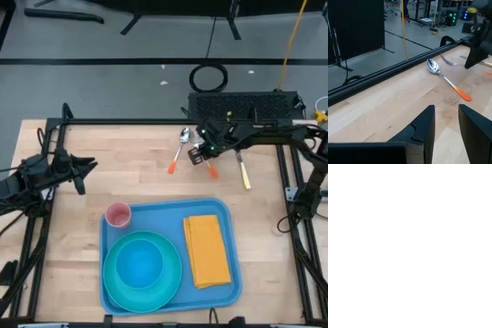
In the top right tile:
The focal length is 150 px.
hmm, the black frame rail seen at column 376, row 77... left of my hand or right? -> left
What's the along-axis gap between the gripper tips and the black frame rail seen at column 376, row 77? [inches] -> 10.9
